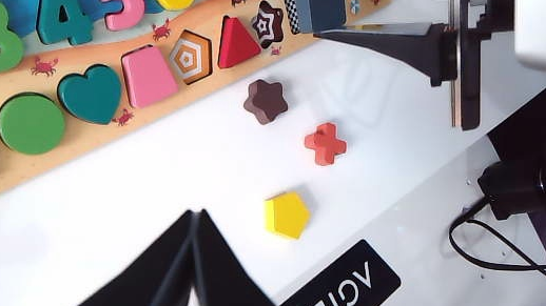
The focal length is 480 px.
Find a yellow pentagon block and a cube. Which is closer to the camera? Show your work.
Yellow pentagon block: at (287, 213), depth: about 33.1 cm
Cube: at (327, 3), depth: about 28.8 cm
Depths: 28.8 < 33.1
Closer: cube
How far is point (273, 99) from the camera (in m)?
0.344
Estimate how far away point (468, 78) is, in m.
0.268
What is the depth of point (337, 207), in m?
0.367
